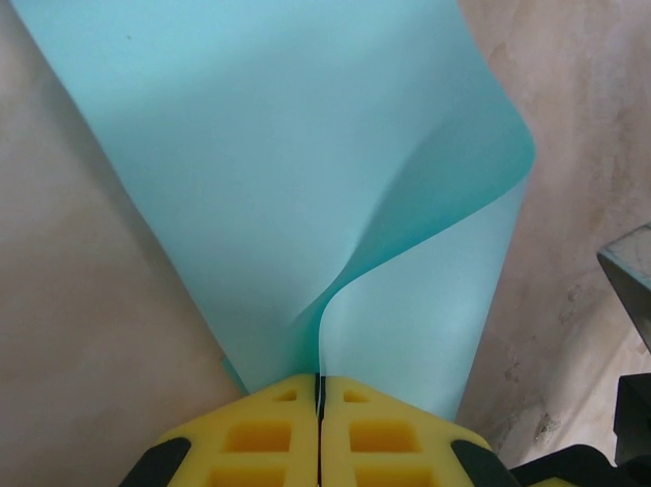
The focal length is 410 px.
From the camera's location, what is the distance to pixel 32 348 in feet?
0.21

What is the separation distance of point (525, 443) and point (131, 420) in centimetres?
14.7

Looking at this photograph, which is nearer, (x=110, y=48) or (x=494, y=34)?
(x=110, y=48)

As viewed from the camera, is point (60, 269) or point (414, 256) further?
point (414, 256)

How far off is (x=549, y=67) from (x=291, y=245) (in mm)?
114

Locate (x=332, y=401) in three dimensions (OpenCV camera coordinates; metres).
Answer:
(0.001, 0.030, 0.076)

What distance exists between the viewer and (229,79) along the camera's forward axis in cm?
7.6

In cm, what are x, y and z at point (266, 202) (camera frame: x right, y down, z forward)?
(-1.2, -0.8, 8.3)

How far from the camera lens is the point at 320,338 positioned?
0.09 meters

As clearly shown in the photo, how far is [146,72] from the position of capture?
0.222ft

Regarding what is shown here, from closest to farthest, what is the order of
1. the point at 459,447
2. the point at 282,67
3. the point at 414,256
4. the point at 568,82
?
the point at 459,447 < the point at 282,67 < the point at 414,256 < the point at 568,82

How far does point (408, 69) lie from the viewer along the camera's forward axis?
0.10 meters

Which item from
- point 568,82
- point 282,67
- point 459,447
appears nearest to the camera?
point 459,447

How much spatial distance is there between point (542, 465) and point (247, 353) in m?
0.09

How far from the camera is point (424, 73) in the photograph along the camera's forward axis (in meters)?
0.10

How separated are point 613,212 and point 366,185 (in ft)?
0.46

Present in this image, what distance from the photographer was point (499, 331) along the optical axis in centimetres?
13.8

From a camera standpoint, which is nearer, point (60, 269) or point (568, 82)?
point (60, 269)

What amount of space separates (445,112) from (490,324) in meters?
0.07

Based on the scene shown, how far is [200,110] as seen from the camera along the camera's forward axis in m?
0.07

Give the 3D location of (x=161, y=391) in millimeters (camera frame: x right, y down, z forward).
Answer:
(-31, 28, 76)

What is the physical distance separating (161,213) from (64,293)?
0.067 feet

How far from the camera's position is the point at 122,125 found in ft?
0.22
